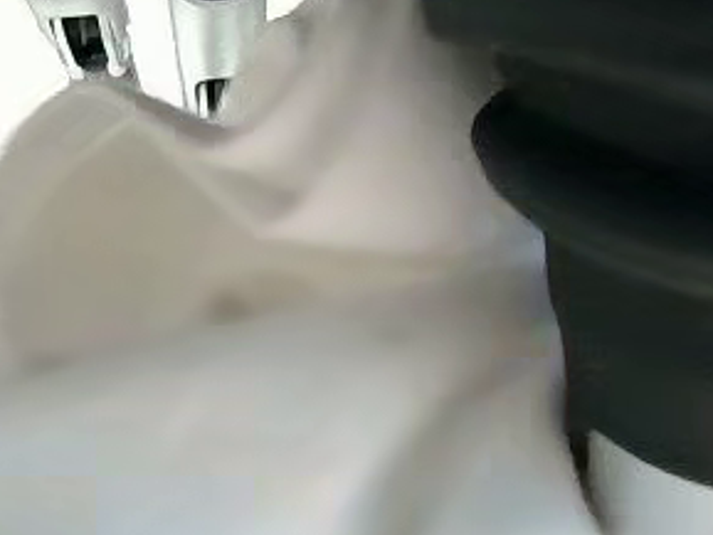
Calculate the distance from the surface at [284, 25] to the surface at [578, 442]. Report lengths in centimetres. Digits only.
4.8
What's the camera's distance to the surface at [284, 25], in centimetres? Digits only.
7.8
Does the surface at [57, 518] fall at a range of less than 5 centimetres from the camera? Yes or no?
No
